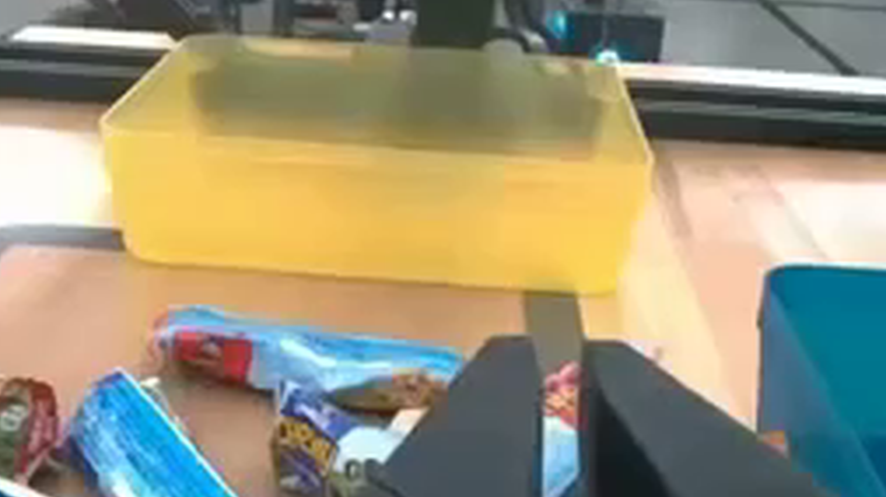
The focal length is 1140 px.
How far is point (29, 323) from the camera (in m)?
0.476
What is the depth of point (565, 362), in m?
0.479
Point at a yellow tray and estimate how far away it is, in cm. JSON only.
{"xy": [313, 159], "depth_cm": 51.6}
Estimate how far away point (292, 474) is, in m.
0.374
